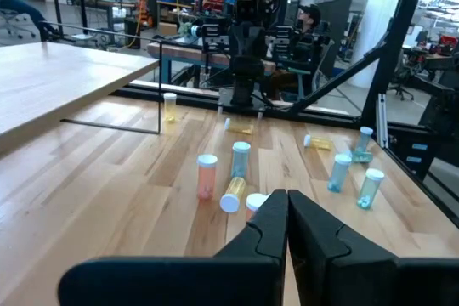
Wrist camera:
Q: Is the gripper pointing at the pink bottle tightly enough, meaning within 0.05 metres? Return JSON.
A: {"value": false}
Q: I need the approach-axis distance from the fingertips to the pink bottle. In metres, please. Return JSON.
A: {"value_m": 0.251}
